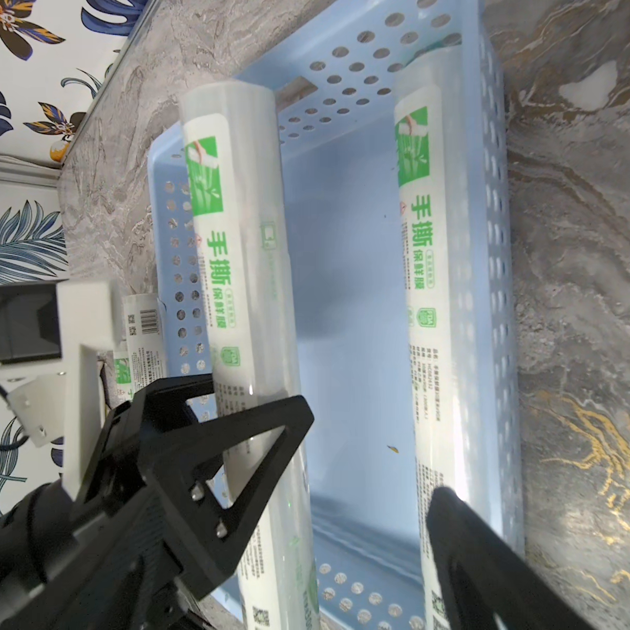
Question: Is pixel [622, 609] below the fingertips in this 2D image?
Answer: yes

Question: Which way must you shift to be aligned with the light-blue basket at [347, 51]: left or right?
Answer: right

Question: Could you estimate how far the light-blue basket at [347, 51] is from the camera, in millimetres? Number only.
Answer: 180

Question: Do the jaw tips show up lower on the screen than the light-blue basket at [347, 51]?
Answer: yes

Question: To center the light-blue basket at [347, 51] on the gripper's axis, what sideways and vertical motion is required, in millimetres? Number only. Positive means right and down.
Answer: 23, -117

